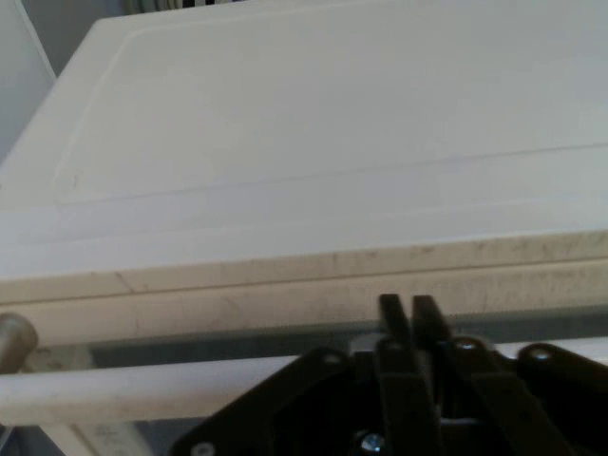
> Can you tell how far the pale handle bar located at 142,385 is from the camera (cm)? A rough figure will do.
23 centimeters
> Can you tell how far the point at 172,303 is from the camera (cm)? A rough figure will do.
27 centimeters
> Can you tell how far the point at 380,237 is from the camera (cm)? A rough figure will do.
25 centimeters
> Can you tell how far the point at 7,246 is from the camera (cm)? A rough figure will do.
28 centimeters
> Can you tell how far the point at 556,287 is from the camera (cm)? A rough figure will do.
26 centimeters
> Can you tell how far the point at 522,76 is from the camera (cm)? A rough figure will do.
33 centimeters
